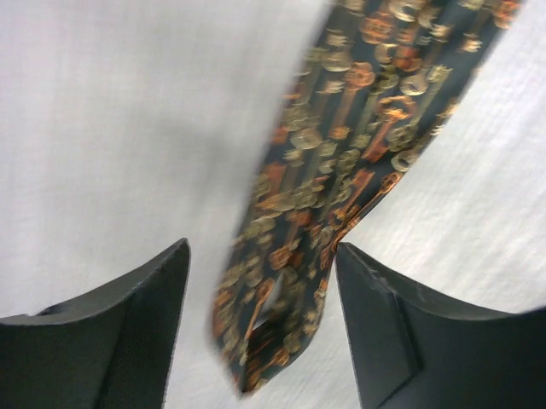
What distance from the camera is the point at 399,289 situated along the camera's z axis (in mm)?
90

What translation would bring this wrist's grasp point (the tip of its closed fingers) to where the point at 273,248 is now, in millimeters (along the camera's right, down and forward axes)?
(3, 5, 33)

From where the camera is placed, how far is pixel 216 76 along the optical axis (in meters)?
0.159

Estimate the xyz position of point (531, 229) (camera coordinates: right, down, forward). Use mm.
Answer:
(127, 12, 164)

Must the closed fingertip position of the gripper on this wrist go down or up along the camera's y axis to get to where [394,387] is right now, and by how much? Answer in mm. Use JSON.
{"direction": "down", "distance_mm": 29}

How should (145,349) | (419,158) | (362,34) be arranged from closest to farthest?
1. (145,349)
2. (362,34)
3. (419,158)

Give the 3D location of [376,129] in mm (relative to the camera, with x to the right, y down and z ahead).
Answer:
(47, -35, 152)

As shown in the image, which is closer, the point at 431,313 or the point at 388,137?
the point at 431,313

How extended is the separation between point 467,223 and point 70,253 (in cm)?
23.9

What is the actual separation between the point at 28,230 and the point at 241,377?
0.166 meters

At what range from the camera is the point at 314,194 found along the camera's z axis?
16.9 cm

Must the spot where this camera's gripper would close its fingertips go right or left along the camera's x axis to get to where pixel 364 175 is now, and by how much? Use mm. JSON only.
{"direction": "right", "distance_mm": 47}

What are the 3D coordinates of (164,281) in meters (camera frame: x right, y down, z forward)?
(-0.036, 0.025, 0.111)

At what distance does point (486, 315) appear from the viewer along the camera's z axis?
0.062 metres

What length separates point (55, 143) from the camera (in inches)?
7.37

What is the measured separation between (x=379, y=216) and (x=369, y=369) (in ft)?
0.284

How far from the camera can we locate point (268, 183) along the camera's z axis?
0.173 metres

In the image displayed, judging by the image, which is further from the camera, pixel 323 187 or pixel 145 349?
pixel 323 187

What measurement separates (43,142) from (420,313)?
208 mm

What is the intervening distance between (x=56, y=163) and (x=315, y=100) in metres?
0.152

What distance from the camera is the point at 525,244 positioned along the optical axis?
167 millimetres

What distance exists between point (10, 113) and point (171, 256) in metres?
0.143

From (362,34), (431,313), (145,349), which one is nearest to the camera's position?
(431,313)

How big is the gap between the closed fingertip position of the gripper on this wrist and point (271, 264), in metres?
0.038

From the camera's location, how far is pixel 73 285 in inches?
9.06

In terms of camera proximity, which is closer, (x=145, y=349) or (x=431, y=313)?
(x=431, y=313)

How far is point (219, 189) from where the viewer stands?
183mm
